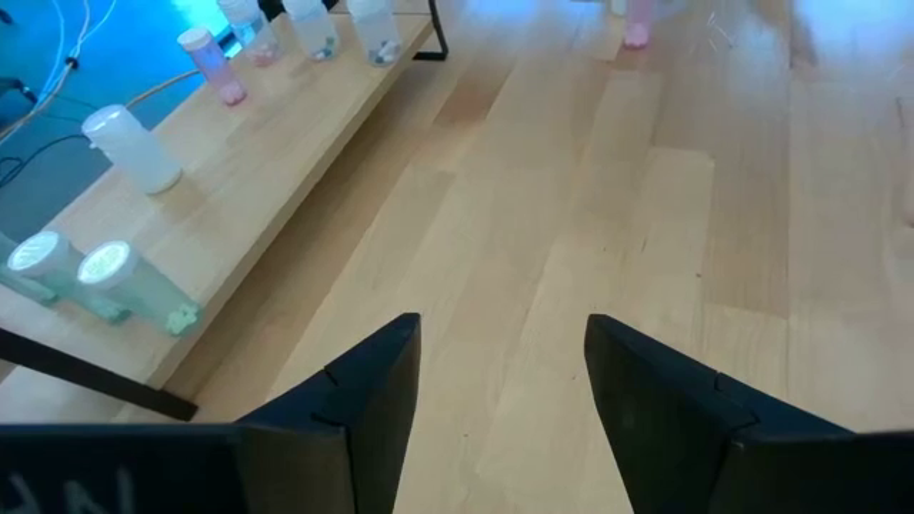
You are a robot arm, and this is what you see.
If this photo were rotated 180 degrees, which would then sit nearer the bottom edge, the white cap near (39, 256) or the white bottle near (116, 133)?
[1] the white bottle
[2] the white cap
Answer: [1]
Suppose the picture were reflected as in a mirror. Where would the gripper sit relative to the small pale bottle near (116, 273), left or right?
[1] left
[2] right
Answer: [1]
